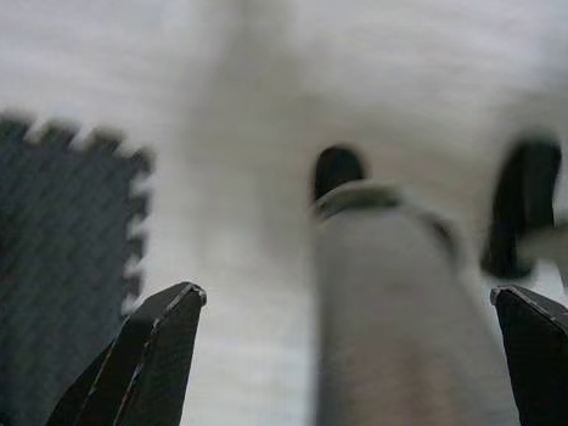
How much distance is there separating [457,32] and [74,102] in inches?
19.07

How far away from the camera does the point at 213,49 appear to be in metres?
0.623

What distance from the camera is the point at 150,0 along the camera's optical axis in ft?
2.022

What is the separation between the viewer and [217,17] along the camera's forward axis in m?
0.613

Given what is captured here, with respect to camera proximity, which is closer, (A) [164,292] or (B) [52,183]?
(A) [164,292]

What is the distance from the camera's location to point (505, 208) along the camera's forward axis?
56.4 cm

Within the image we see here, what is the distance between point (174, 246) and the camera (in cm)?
67.0

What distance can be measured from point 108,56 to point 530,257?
1.854 ft

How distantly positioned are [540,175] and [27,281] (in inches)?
25.84

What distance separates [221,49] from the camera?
0.622 meters

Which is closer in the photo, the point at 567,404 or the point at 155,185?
the point at 567,404

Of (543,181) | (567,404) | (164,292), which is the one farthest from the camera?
(543,181)

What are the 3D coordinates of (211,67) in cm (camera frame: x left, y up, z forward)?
(8.9, 17.9, 62.8)

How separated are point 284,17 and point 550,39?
31.3cm

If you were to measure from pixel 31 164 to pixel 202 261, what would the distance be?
9.73 inches

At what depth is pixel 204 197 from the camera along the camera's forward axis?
66.1cm

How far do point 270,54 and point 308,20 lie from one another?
60mm

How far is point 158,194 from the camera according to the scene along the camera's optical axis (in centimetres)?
65.9

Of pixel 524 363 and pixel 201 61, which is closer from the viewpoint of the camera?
pixel 524 363

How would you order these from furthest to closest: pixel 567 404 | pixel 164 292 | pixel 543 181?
pixel 543 181, pixel 164 292, pixel 567 404

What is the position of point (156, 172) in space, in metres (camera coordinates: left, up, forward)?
(0.163, 0.052, 0.653)

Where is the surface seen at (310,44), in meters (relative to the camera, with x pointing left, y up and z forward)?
(-0.033, 0.204, 0.610)

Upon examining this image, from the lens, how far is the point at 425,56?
0.581 meters
